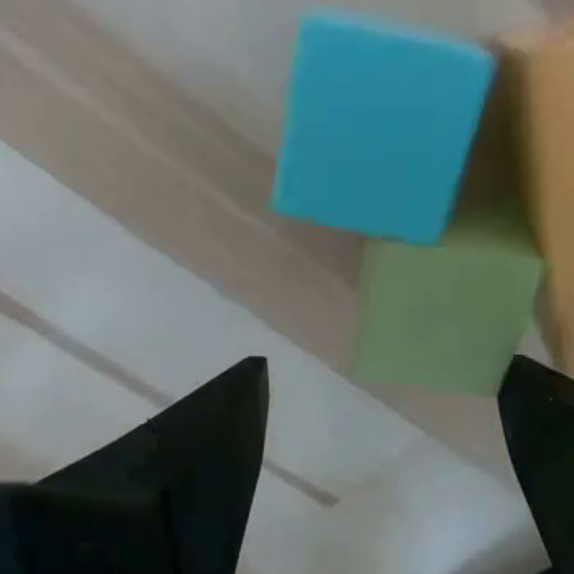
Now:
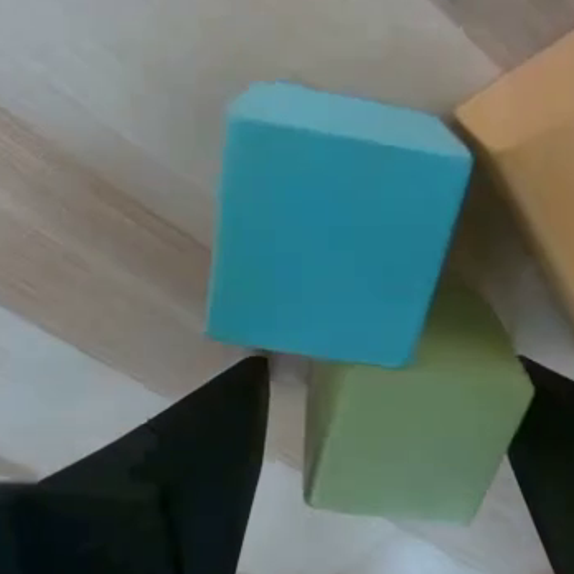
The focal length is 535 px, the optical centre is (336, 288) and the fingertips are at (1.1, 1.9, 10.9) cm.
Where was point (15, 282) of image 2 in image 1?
[121, 195]
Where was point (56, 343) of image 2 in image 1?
[155, 254]
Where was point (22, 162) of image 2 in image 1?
[136, 89]
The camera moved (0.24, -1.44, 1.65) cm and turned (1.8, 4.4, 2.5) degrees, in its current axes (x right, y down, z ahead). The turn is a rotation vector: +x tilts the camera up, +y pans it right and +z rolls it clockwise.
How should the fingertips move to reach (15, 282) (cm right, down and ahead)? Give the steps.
Match in image 1: (121, 195)
Lens distortion: small
Without the rotation = (121, 195) rotated by (-1.8, -4.4, -2.5) degrees = (69, 220)
Disparity in y = 220 − 282 = -62 px
Pixels from centre = 220 − 288 = -68 px
Depth = (focal length × move down − pixels from centre × move ahead) ÷ disparity = (535 × (-1.44) − (-68) × 1.65) ÷ (-62) = (-770.4 − (-112.2)) ÷ (-62) = -658.2 ÷ (-62) = 10.6 cm
Right of the camera = (x − centre x) × depth ÷ focal length = (15 − 336) × 10.6 ÷ 535 = -6.4 cm
Down from the camera = (y − centre y) × depth ÷ focal length = (282 − 288) × 10.6 ÷ 535 = -0.1 cm
From the fingertips = (right, down, depth) − fingertips = (-6.4, -0.1, 10.6) − (1.1, 1.9, 10.9) = (-7.5, -2.0, -0.3) cm
Would closing now pinch that exact spot? no
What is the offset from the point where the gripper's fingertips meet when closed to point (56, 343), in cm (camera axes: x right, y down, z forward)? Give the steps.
Match in image 1: (155, 254)
Lens distortion: small
Without the rotation = (155, 254) rotated by (-1.8, -4.4, -2.5) degrees = (107, 279)
Disparity in y = 279 − 343 = -64 px
Pixels from centre = 279 − 288 = -9 px
Depth = (focal length × move down − pixels from centre × move ahead) ÷ disparity = (535 × (-1.44) − (-9) × 1.65) ÷ (-64) = (-770.4 − (-14.85)) ÷ (-64) = -755.55 ÷ (-64) = 11.8 cm
Right of the camera = (x − centre x) × depth ÷ focal length = (56 − 336) × 11.8 ÷ 535 = -6.2 cm
Down from the camera = (y − centre y) × depth ÷ focal length = (343 − 288) × 11.8 ÷ 535 = 1.2 cm
From the fingertips = (right, down, depth) − fingertips = (-6.2, 1.2, 11.8) − (1.1, 1.9, 10.9) = (-7.3, -0.7, 0.9) cm
Would closing now pinch that exact spot? no
